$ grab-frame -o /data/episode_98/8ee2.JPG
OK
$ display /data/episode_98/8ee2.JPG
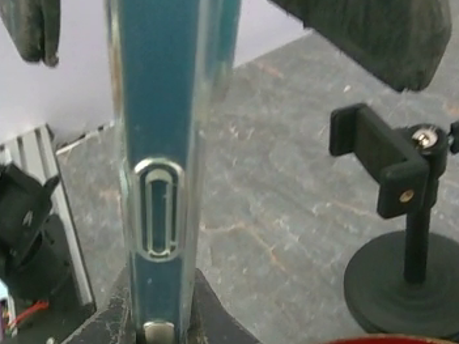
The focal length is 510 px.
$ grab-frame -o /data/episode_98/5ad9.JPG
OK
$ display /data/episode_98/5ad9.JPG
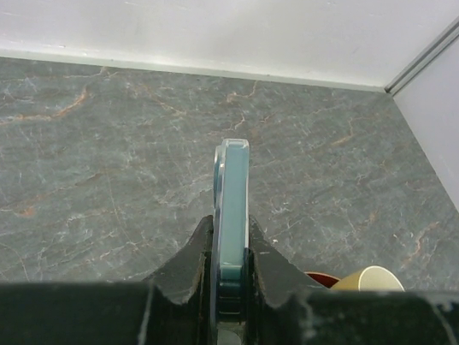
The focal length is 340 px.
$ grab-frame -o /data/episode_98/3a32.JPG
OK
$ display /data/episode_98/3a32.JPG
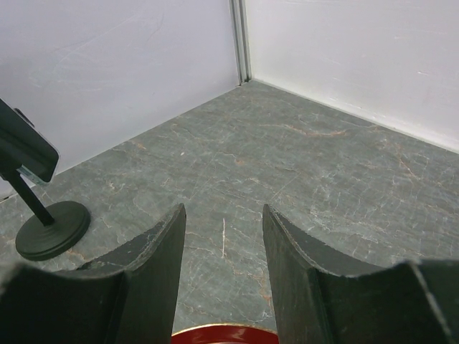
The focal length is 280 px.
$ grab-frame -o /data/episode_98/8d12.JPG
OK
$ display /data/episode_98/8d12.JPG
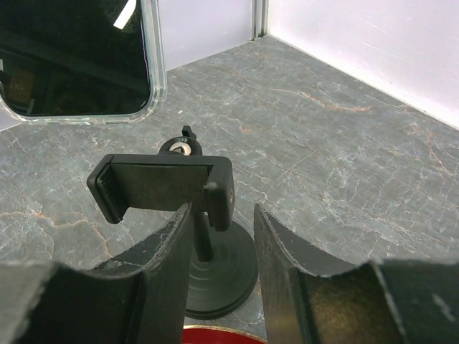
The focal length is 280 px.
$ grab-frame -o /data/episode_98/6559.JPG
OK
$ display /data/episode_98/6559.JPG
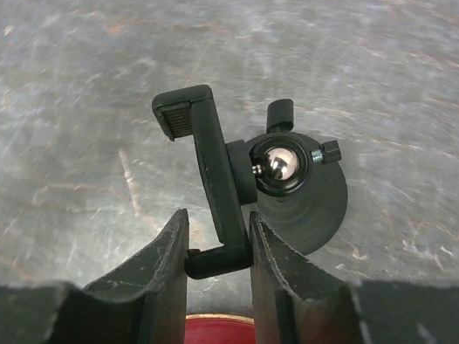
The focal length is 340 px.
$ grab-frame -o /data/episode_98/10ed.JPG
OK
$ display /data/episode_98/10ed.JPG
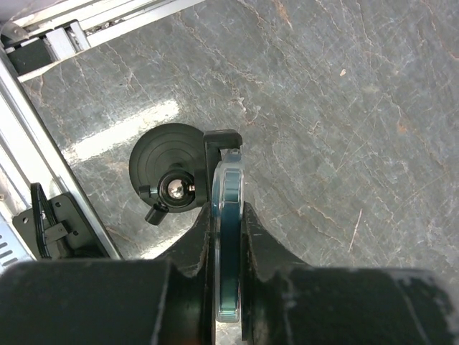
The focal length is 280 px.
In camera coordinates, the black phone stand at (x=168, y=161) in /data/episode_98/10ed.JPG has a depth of 0.338 m.
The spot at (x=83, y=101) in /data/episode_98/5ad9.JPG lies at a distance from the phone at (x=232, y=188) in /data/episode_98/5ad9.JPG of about 0.494 m.
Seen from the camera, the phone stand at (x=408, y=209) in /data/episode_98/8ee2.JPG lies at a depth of 0.300 m.
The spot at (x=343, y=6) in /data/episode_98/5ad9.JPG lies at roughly 0.653 m from the camera.
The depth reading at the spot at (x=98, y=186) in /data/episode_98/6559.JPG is 0.332 m.
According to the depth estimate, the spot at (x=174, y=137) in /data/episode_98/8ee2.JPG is 0.064 m from the camera.
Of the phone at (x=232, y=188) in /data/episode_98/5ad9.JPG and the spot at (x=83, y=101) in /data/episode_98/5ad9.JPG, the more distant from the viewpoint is the spot at (x=83, y=101) in /data/episode_98/5ad9.JPG.
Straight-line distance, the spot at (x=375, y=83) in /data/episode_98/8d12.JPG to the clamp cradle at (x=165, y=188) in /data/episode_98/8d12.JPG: 0.516 m.
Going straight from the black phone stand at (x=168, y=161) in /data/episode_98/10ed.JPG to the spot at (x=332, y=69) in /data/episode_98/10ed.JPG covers 0.251 m.
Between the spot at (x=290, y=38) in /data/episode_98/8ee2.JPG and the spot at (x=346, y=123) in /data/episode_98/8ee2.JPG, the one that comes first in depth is the spot at (x=346, y=123) in /data/episode_98/8ee2.JPG.
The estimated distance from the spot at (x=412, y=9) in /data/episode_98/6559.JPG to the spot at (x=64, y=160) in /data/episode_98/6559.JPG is 0.374 m.
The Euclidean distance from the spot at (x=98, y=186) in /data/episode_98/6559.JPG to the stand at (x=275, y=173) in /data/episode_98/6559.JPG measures 0.245 m.
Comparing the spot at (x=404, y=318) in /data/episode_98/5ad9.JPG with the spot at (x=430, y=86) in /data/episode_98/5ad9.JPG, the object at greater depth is the spot at (x=430, y=86) in /data/episode_98/5ad9.JPG.
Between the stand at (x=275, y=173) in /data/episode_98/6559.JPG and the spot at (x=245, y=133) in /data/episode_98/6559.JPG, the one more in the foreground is the stand at (x=275, y=173) in /data/episode_98/6559.JPG.
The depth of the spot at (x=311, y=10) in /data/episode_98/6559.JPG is 0.340 m.
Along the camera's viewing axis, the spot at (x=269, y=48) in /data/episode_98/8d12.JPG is 0.644 m out.
